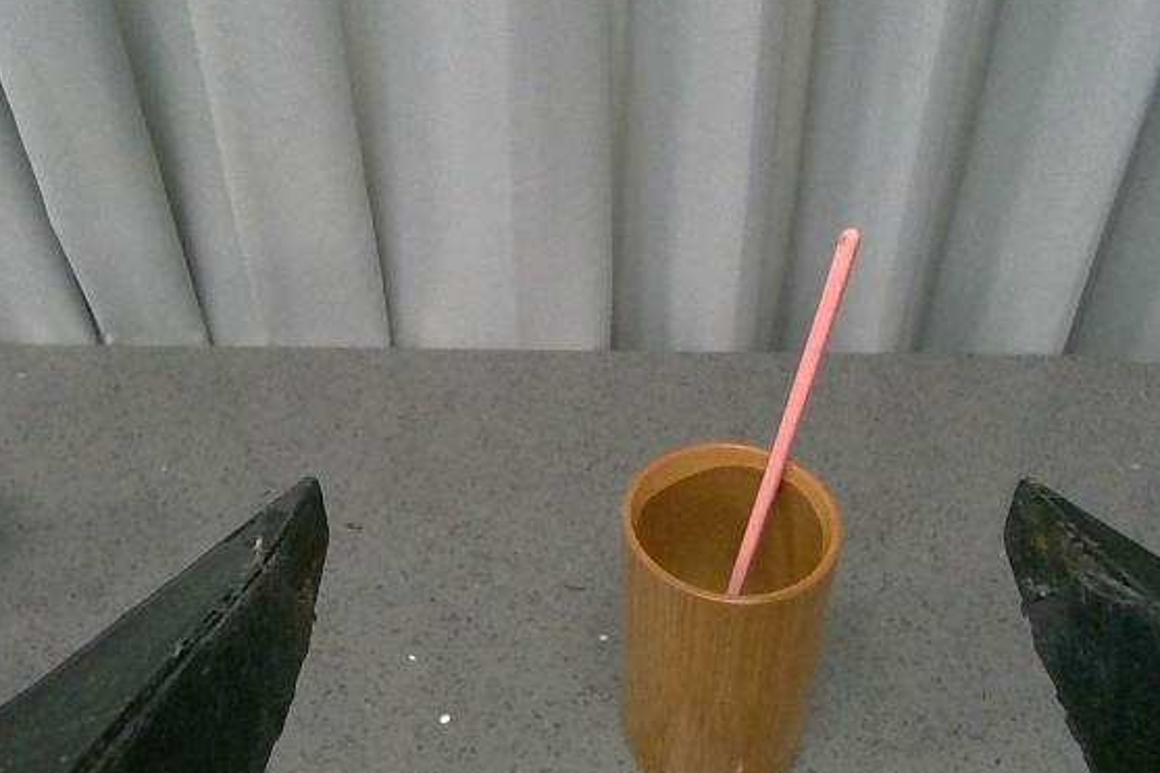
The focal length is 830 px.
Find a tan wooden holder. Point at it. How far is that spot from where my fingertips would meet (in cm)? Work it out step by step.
Where the fingertips would meet: at (647, 500), depth ≈ 10.0 cm
Tan wooden holder: at (727, 644), depth ≈ 28.5 cm
Ahead = object depth - fingertip depth = 28.5 - 10.0 = 18.5 cm
Right of the fingertips ≈ 4.3 cm
Down from the fingertips ≈ 9.2 cm
Total distance = √(ahead² + right² + down²) = √(18.5² + 4.3² + 9.2²) = 21.1 cm
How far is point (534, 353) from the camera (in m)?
0.631
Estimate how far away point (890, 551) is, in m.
0.461
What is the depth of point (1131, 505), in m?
0.492
